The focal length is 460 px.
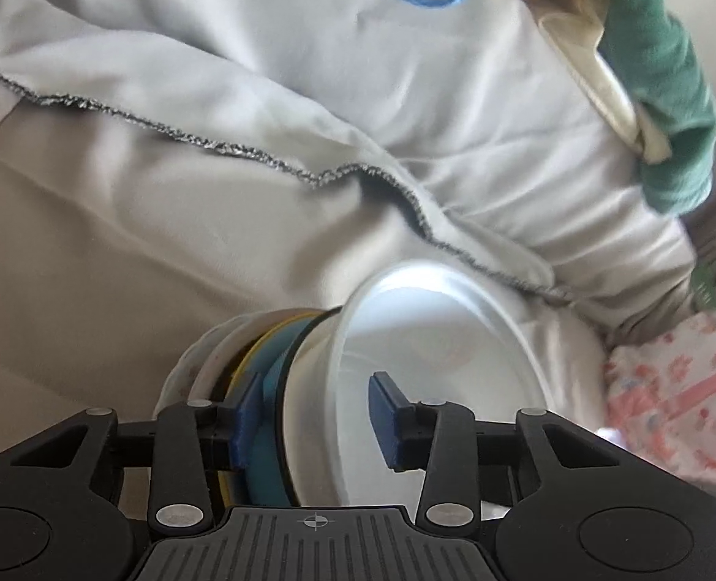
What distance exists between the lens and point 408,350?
0.19 m

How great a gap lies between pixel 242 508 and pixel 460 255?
0.50 metres

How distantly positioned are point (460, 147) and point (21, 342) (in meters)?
0.49

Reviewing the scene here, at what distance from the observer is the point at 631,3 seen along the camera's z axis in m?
0.37

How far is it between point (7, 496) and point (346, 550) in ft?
0.18

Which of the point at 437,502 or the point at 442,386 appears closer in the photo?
the point at 437,502

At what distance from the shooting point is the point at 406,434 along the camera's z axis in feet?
0.34

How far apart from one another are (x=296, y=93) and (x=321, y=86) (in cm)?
2.9

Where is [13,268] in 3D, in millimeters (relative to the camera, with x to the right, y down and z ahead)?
(-191, -10, 201)

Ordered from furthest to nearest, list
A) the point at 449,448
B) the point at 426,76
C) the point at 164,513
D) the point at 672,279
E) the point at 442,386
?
the point at 672,279 → the point at 426,76 → the point at 442,386 → the point at 449,448 → the point at 164,513

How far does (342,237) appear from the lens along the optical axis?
1.295 feet

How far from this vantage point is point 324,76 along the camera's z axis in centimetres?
44.1

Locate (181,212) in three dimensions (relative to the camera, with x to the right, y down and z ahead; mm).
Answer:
(-122, -54, 297)

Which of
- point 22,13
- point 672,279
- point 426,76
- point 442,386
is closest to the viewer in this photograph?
point 442,386

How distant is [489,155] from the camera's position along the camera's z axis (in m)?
0.54

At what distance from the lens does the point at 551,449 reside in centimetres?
7.9

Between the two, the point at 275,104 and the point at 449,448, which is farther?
the point at 275,104

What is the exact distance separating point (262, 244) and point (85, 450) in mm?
268

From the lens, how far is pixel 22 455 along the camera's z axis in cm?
6.4

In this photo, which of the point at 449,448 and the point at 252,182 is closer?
the point at 449,448

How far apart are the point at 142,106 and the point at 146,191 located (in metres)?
0.09

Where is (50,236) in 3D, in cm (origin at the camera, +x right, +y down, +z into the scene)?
(-18.1, -3.1, 22.4)

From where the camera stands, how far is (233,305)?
0.931 ft
